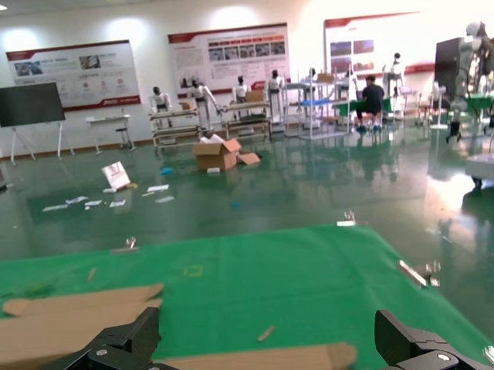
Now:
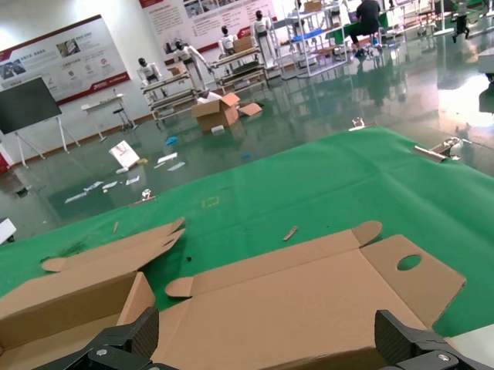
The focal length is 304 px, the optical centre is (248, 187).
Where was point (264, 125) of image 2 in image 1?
[259, 175]
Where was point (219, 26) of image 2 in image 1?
[236, 75]
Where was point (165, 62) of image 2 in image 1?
[178, 95]
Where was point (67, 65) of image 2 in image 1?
[84, 77]
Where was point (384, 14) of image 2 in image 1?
[387, 99]
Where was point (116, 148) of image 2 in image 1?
[110, 167]
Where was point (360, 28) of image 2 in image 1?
[364, 106]
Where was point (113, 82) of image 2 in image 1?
[123, 101]
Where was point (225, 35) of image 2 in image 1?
[240, 84]
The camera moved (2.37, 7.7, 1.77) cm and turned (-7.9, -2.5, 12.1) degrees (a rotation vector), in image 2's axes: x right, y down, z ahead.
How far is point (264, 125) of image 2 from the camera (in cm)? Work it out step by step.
Match in image 1: (259, 175)
Lens distortion: small
Without the rotation = (259, 175) rotated by (7.9, 2.5, -12.1) degrees = (265, 129)
Parallax in y = 129 − 125 = 4 px, too small to triangulate
Depth by eye ≈ 414.8 cm
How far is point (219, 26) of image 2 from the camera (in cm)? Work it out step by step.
Match in image 1: (236, 75)
Lens distortion: small
Without the rotation = (236, 75) rotated by (7.9, 2.5, -12.1) degrees = (220, 29)
Parallax in y = 29 − 26 = 3 px, too small to triangulate
Depth by eye ≈ 680.4 cm
